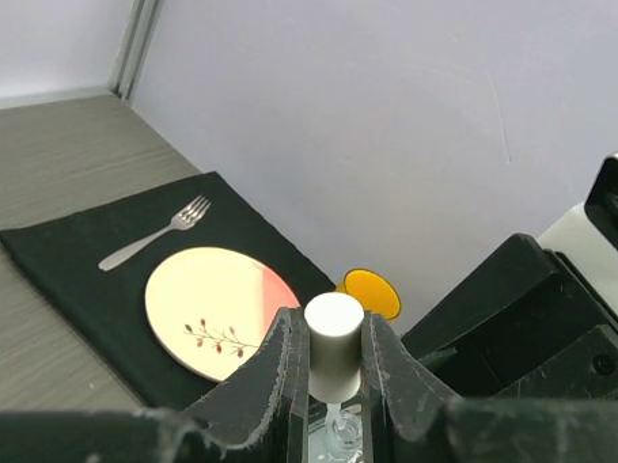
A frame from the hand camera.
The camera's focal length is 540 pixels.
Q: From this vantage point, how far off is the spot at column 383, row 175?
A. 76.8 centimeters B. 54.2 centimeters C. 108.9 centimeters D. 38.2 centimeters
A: A. 76.8 centimeters
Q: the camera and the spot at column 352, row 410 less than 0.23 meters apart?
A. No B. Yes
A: B. Yes
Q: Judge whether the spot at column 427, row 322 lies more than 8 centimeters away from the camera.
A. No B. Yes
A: B. Yes
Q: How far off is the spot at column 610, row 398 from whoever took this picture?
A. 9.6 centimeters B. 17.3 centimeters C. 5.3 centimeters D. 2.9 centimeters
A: B. 17.3 centimeters
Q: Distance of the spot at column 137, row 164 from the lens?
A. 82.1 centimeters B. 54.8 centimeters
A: A. 82.1 centimeters
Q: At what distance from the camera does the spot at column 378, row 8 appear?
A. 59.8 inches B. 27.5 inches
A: B. 27.5 inches
